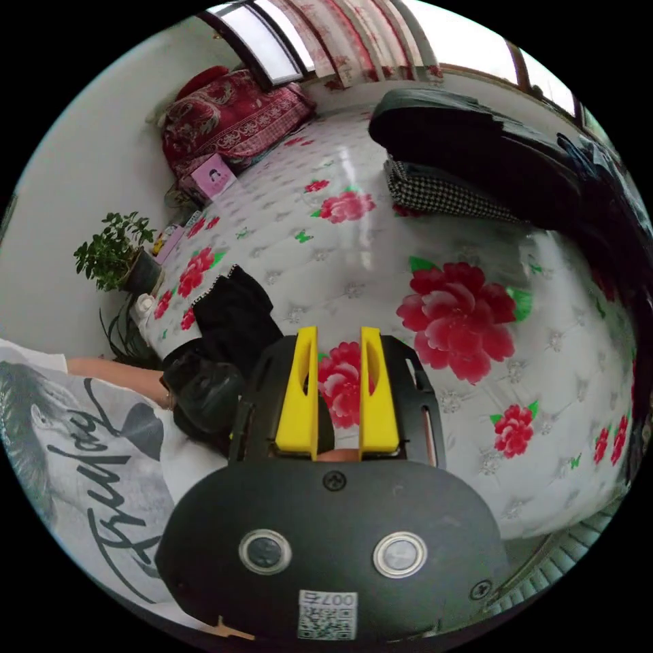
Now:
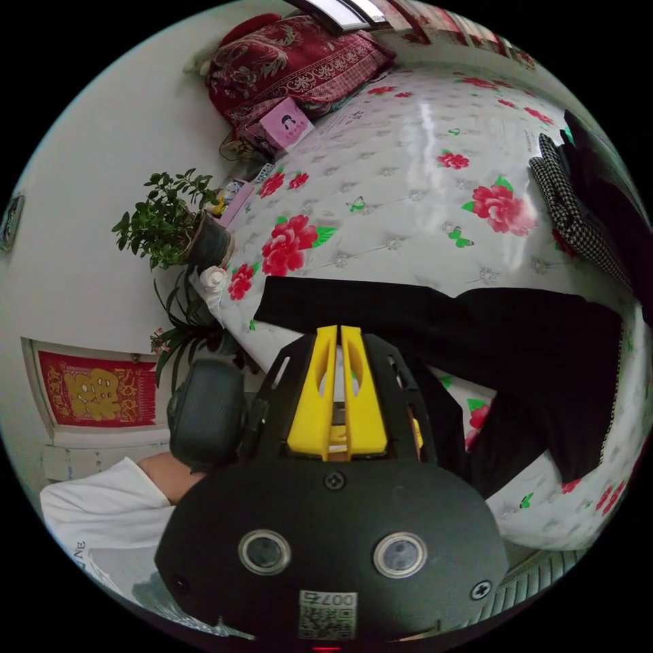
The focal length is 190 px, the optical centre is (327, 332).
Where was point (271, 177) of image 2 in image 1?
[198, 221]
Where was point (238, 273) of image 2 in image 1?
[162, 298]
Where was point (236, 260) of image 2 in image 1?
[163, 289]
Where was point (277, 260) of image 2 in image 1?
[187, 282]
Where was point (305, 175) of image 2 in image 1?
[218, 218]
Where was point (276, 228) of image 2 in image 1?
[191, 260]
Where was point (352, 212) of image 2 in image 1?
[237, 239]
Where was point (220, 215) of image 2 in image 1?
[157, 254]
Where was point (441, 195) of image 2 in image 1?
[298, 212]
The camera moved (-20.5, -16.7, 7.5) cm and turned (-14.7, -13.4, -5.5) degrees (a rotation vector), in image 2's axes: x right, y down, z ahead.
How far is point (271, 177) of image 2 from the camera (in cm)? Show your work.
In image 1: (198, 221)
Lens distortion: too large to triangulate
Depth ~ 66.7 cm
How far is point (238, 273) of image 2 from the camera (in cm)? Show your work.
In image 1: (162, 298)
Lens distortion: too large to triangulate
Depth ~ 64.5 cm
